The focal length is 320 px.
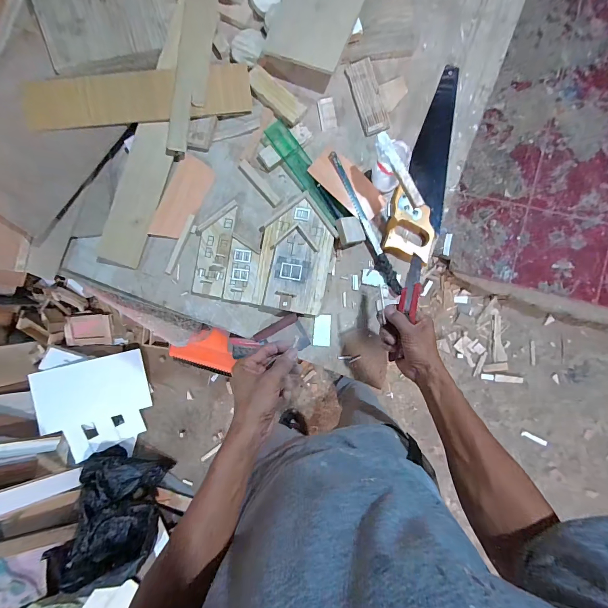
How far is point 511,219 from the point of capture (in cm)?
118.8

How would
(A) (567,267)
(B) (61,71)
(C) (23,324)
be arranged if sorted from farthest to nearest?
(C) (23,324), (A) (567,267), (B) (61,71)

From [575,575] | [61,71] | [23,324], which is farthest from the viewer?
[23,324]

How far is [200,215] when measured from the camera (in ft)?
2.237

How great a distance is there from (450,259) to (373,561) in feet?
3.849

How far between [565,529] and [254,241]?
0.613m

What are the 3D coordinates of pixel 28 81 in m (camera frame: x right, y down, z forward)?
(-0.538, -0.435, 0.616)

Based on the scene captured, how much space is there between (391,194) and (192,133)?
44.3cm

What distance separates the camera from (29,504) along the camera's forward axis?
134.6cm

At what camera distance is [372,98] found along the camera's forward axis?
65.5 centimetres

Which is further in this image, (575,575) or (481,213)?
(481,213)

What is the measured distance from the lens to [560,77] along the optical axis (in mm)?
1224

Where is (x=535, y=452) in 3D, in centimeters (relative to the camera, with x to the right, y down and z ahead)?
(89.7, 57.6, 122.2)

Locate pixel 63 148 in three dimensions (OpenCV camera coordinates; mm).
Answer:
(-496, -322, 651)

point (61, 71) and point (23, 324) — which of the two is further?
point (23, 324)

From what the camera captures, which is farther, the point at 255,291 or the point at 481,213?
the point at 481,213

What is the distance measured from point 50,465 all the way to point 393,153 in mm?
1880

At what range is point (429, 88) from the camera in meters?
0.666

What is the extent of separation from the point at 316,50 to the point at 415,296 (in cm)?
55.8

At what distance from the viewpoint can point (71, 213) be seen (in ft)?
2.229

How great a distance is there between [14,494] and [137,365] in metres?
0.722

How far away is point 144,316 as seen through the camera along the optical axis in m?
0.776

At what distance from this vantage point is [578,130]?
1.194 m
